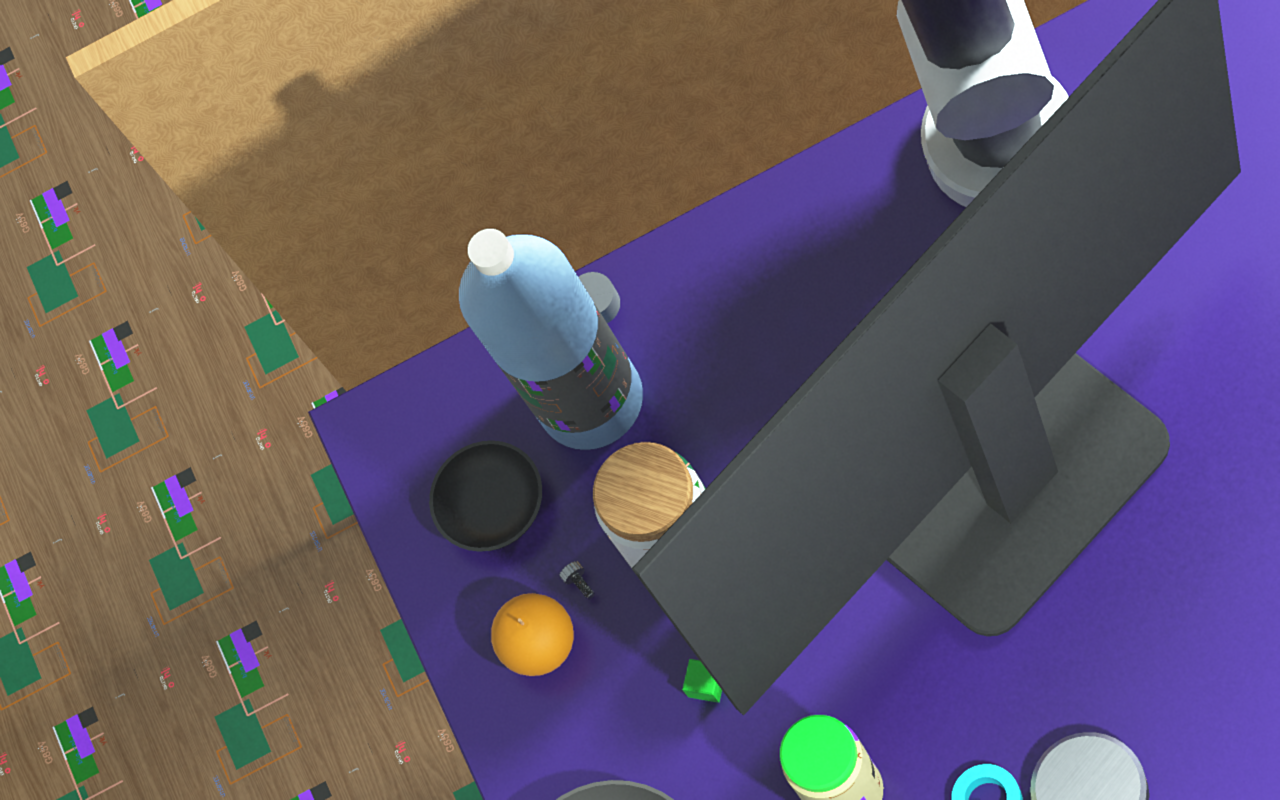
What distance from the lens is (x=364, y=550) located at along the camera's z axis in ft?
11.001

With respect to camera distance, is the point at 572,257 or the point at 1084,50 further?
the point at 572,257

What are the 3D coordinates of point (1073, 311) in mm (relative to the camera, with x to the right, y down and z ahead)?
(318, -65, 2406)

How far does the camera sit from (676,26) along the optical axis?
2793 mm

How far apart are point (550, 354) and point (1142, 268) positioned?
44.9cm

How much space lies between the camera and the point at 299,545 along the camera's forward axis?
3371 millimetres

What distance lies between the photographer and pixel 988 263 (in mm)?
2220

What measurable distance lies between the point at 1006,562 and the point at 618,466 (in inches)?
12.08

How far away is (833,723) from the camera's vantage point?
2.376 m

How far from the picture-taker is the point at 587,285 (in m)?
2.656

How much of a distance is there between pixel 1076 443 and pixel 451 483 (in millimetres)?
501

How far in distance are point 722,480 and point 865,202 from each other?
0.588 metres

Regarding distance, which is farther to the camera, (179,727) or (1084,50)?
(179,727)

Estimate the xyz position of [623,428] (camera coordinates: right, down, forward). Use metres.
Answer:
(-0.013, 0.023, 2.621)

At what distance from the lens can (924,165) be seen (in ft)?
8.705

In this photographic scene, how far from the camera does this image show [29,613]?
3413mm
